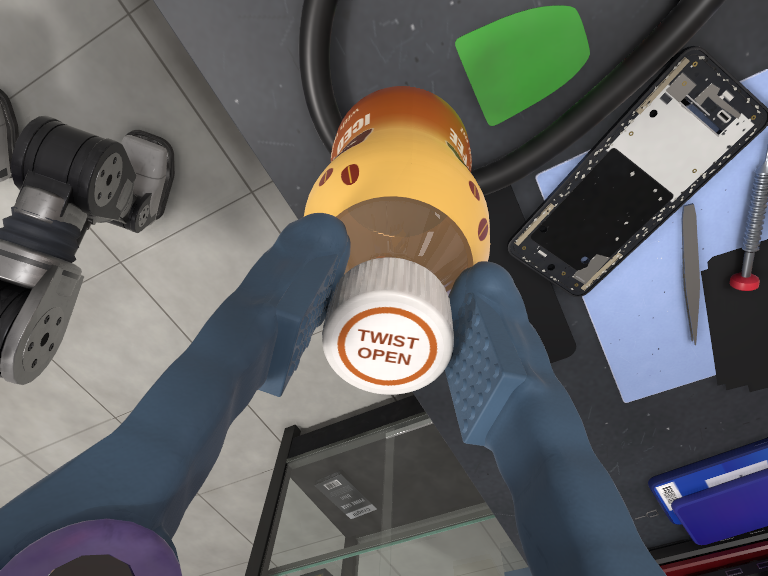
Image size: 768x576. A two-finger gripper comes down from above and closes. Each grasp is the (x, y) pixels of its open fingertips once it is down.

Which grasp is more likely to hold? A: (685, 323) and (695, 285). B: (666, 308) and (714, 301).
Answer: B

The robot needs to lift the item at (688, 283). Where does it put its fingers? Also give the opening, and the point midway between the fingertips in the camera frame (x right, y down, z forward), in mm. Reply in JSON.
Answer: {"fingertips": [[667, 292], [712, 283]], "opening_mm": 30, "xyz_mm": [222, 0, 372]}

